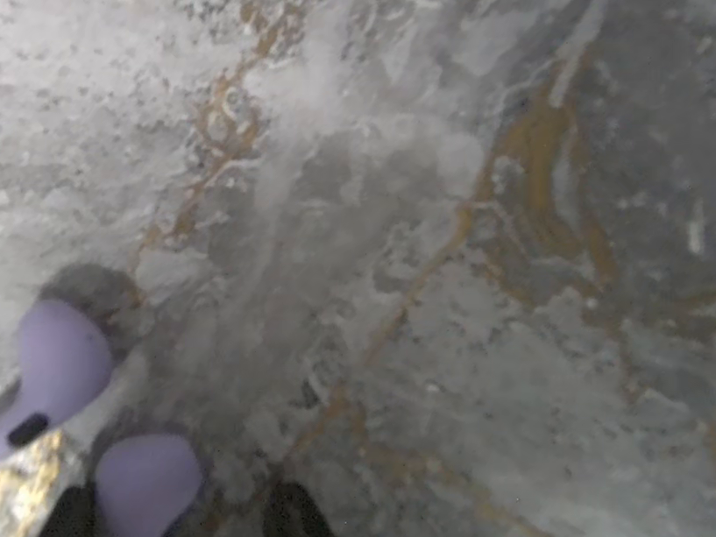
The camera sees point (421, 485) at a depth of 4.3 inches.
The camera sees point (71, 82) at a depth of 3.3 inches.
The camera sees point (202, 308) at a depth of 3.8 inches.
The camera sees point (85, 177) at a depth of 3.4 inches.
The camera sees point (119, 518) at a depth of 3.6 inches.
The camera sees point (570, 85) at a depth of 4.1 inches.
